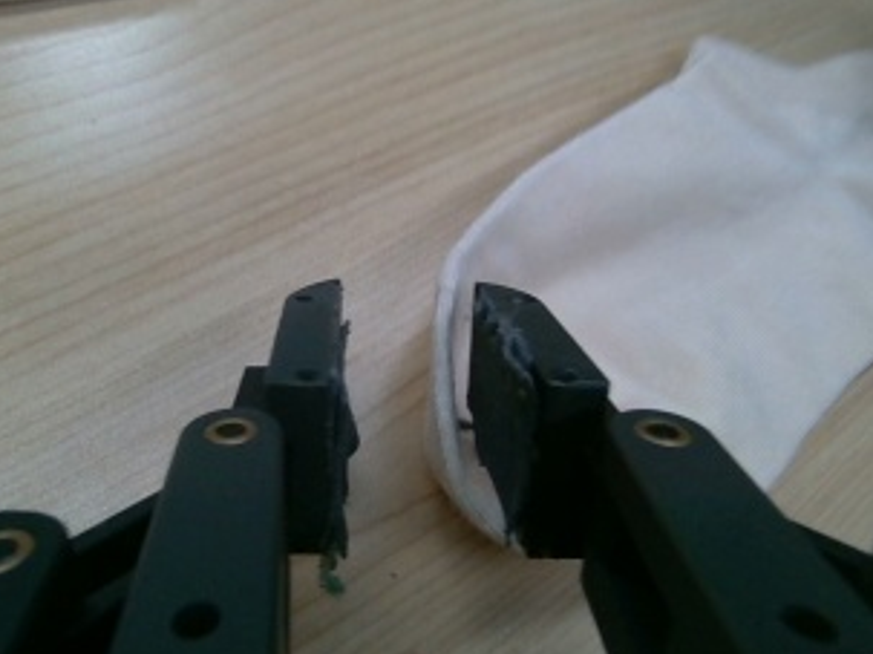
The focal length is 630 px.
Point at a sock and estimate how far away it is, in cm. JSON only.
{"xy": [741, 252], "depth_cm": 14.3}
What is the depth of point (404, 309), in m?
0.128
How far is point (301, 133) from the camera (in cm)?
14.9
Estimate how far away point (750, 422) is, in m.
0.115
